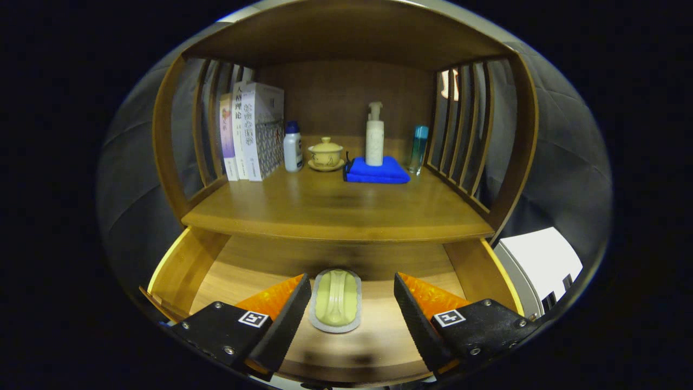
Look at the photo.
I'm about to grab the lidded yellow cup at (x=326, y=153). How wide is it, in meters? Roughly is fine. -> 0.08 meters
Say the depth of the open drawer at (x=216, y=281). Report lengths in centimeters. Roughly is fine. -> 22 centimeters
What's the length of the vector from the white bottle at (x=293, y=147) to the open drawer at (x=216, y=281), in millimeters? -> 360 millimeters
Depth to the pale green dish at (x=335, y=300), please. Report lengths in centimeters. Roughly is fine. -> 20 centimeters
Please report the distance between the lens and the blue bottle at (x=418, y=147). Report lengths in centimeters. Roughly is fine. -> 40 centimeters
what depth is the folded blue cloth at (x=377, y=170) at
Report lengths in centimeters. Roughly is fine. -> 37 centimeters
